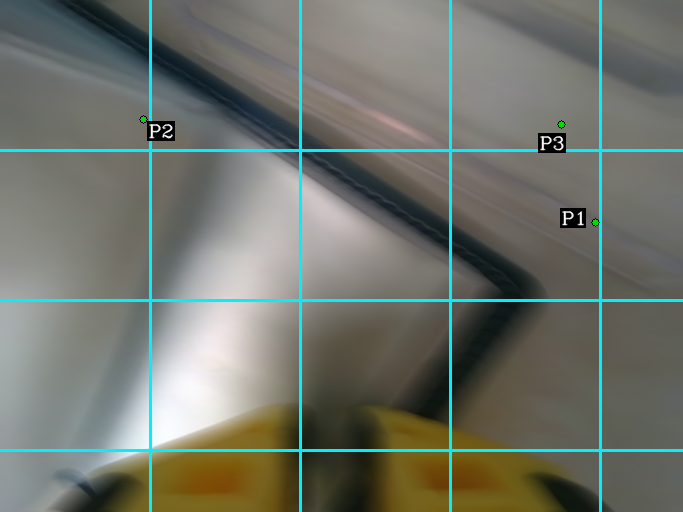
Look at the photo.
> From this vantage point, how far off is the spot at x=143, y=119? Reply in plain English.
I'd estimate 3.2 inches.
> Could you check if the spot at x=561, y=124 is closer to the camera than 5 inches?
yes
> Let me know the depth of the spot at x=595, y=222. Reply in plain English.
I'd say 3.2 inches.
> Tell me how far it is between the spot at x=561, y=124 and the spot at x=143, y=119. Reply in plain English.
That's roughly 2.9 inches.
